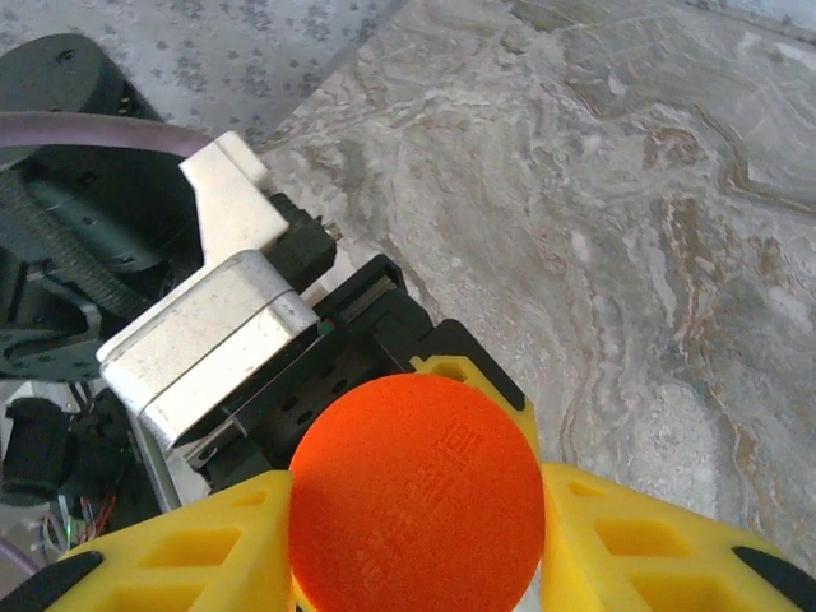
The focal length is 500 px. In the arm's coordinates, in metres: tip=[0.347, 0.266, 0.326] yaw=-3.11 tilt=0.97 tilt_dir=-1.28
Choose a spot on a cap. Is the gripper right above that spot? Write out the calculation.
Cap: at (415, 491)
Spot straight below the gripper: (415, 495)
Gap right in the image ≈ 0.002 m
Gap up in the image ≈ 0.000 m
Image right, in the arm's axes = (cos(yaw), sin(yaw)) = (cos(-3.11), sin(-3.11)) = (-1.000, -0.032)
Image up, in the arm's axes = (-sin(yaw), cos(yaw)) = (0.032, -1.000)
Move = gap right × image right + gap up × image up = 0.002 × (-1.000, -0.032) + 0.000 × (0.032, -1.000) = (-0.002, 0.000) m
Target = tip + move = (0.347, 0.266) + (-0.002, 0.000) = (0.345, 0.266) m
Length of the move = √((-0.002)² + 0.000²) = 0.002 m
Lined up (within 0.02 m)? 0.002 < 0.02, so yes
